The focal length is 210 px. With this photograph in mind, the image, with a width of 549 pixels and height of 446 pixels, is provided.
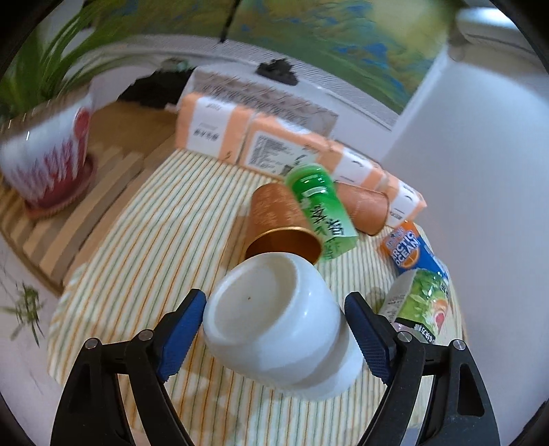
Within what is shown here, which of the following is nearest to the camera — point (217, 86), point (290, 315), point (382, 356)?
point (382, 356)

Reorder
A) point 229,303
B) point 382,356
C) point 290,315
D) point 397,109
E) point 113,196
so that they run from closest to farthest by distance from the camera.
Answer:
point 382,356
point 290,315
point 229,303
point 113,196
point 397,109

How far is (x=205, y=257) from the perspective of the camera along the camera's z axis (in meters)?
0.204

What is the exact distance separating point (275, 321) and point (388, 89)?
180.5 centimetres

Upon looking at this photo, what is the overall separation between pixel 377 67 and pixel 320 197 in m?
1.607

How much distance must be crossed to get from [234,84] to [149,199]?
83.4 cm

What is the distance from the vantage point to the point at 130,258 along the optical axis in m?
0.169

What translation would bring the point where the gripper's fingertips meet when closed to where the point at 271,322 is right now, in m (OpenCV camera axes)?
(-0.001, 0.003, -0.046)

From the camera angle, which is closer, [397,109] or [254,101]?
[254,101]

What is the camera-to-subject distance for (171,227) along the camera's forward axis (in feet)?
0.681

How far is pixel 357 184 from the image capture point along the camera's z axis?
1.045 ft

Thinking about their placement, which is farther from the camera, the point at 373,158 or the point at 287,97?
the point at 373,158

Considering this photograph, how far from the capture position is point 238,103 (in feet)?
2.730

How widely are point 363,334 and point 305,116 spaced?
95.8 centimetres

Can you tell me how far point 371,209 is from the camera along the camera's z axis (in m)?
0.282

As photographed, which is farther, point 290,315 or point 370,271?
point 370,271

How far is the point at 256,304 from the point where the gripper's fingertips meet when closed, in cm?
3.2

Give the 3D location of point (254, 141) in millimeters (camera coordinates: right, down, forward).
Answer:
(-30, -131, 279)

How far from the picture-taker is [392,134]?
144.8cm

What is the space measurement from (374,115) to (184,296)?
1.788m

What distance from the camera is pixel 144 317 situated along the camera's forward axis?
0.473 ft

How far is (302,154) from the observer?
0.292 meters

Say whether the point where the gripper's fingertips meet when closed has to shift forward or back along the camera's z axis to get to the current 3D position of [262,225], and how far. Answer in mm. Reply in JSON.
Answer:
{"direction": "forward", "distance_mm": 48}

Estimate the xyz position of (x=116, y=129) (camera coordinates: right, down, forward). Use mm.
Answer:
(-811, -531, 750)

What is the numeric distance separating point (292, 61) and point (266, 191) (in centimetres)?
152.7

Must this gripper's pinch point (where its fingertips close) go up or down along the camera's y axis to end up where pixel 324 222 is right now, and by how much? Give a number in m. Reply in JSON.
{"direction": "up", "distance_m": 0.046}

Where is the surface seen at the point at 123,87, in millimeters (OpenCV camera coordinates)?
(-1385, -1323, 1191)
